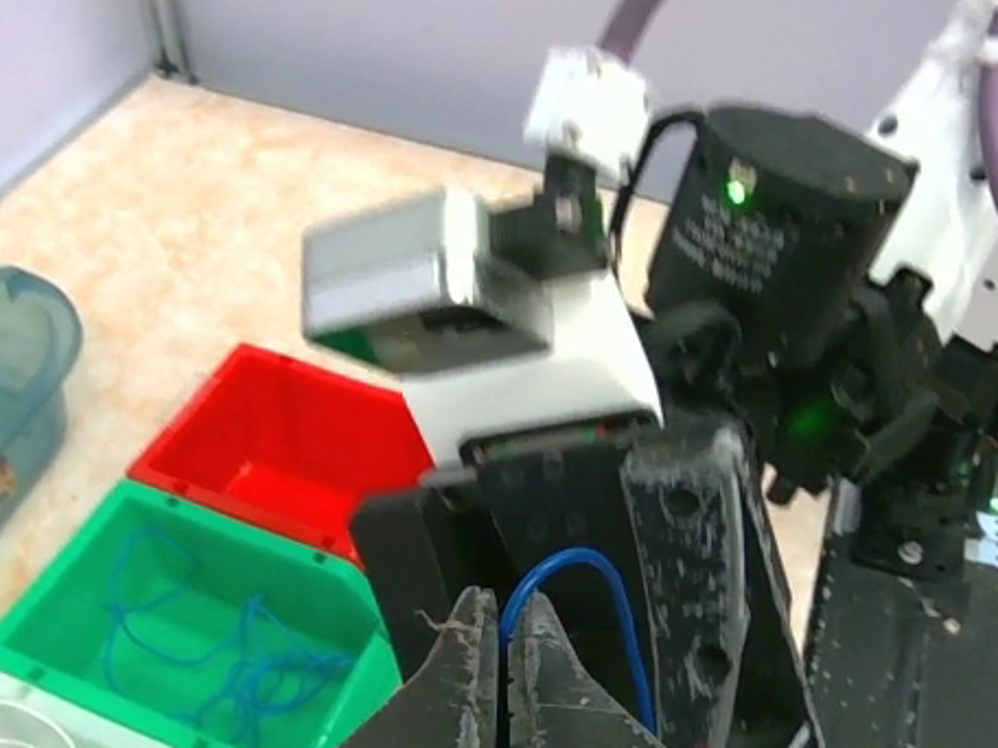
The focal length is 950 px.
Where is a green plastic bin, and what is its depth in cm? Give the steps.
Position in the image: (241, 679)
Edges: (157, 738), (249, 525)
Size in pixels = √((249 − 157)² + (738 − 525)²) = 232 px
Actual size ≈ 11.8 cm
Distance from the camera = focal length × actual size / size in pixels = 950 × 11.8 / 232 = 48.3 cm
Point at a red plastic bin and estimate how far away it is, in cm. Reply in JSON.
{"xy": [294, 438], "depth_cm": 60.7}
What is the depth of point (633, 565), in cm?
20.3
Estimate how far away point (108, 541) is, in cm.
50.0
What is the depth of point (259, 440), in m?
0.614
